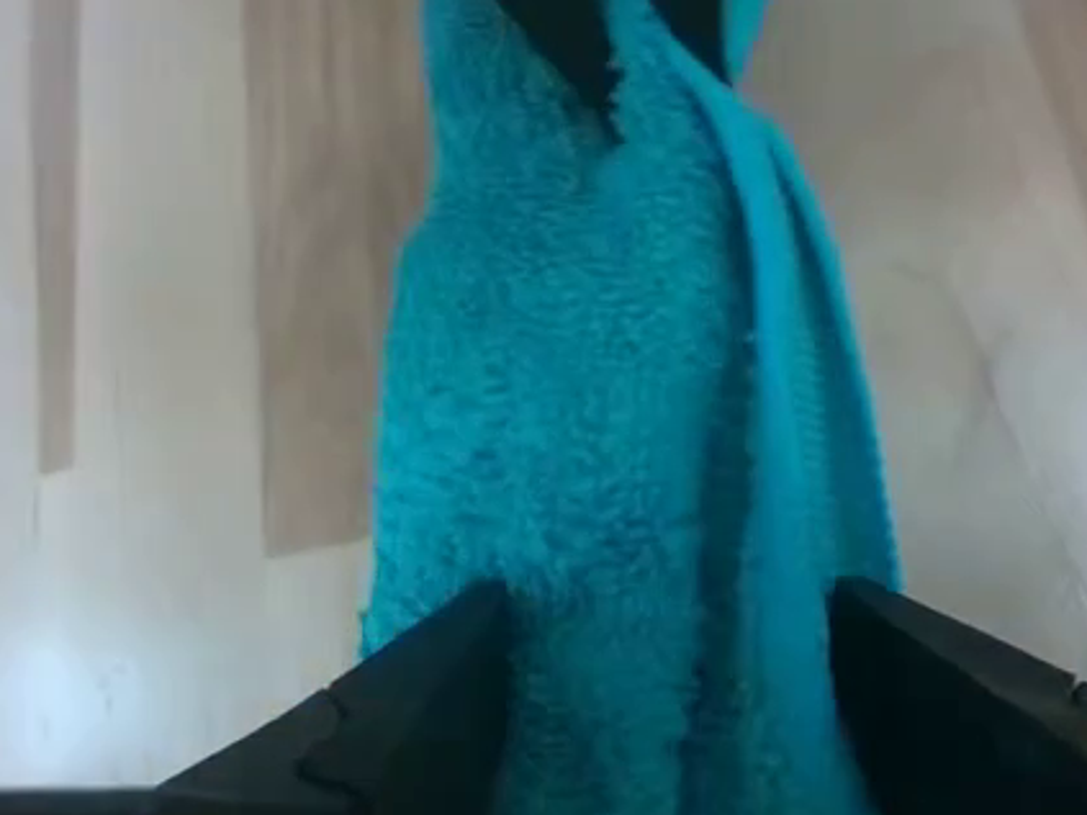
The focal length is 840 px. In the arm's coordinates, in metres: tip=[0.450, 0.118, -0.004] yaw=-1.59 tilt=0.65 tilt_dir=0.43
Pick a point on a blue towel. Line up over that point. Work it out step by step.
Blue towel: at (630, 453)
Where the gripper would land: (668, 607)
Gap right in the picture ~ -0.004 m
Gap up in the picture ~ 0.020 m
Picture right, in the arm's axes = (cos(yaw), sin(yaw)) = (cos(-1.59), sin(-1.59)) = (-0.019, -1.000)
Picture up, in the arm's axes = (-sin(yaw), cos(yaw)) = (1.000, -0.019)
Move = gap right * picture right + gap up * picture up = -0.004 * (-0.019, -1.000) + 0.020 * (1.000, -0.019) = (0.020, 0.004) m
Goal = tip + move = (0.450, 0.118) + (0.020, 0.004) = (0.470, 0.122) m
Length of the move = sqrt(0.020**2 + 0.004**2) = 0.02040 m
Already lined up (within 0.02 m)? 0.02040 >= 0.02, so no
